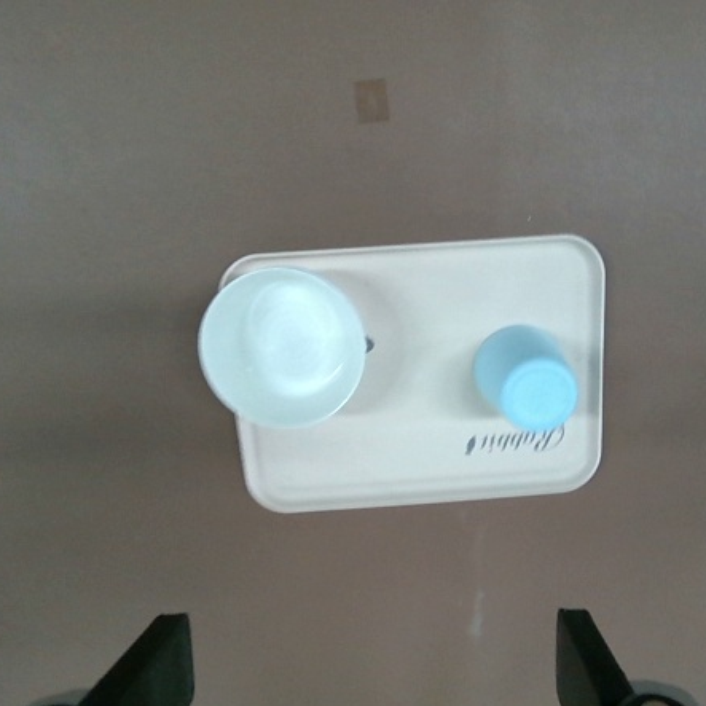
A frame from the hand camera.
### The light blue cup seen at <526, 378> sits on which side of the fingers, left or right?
right

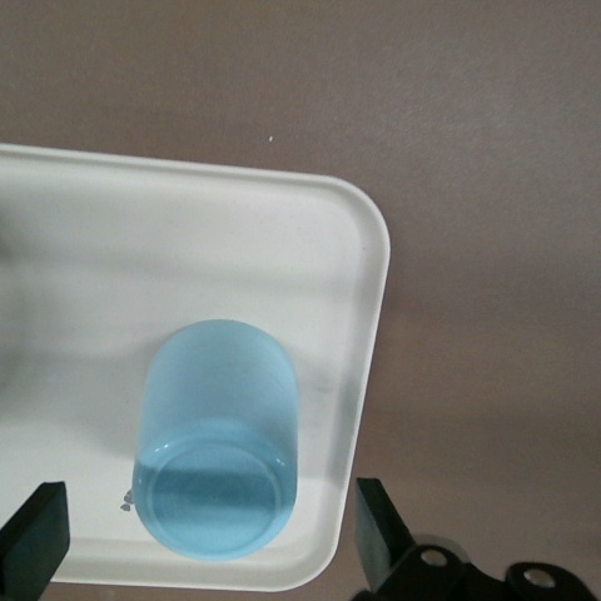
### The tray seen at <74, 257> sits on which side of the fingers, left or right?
left

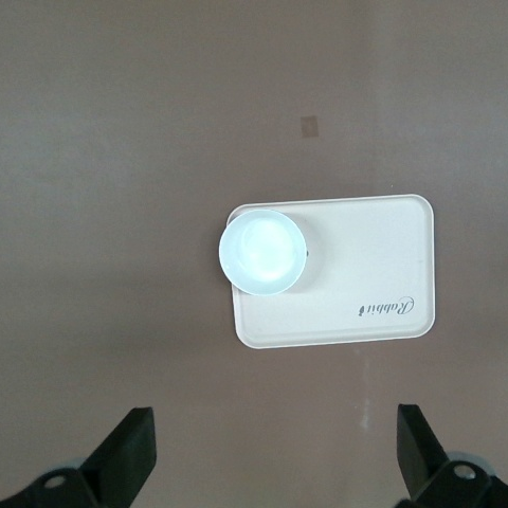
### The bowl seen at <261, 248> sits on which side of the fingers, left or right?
left

